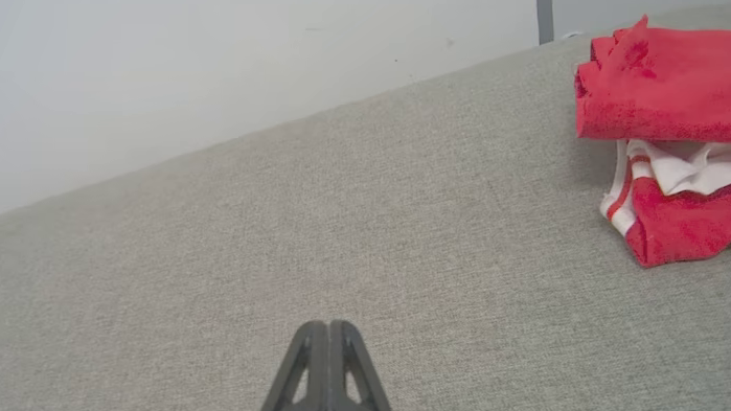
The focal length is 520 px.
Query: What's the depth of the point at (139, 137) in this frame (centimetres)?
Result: Looks like 67.7 cm.
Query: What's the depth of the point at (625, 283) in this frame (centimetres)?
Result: Looks like 22.7 cm.
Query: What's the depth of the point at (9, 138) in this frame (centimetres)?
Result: Looks like 66.0 cm.
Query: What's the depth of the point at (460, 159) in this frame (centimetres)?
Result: Looks like 32.9 cm.
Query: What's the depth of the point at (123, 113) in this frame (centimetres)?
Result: Looks like 65.8 cm.
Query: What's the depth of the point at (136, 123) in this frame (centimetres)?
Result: Looks like 66.7 cm.
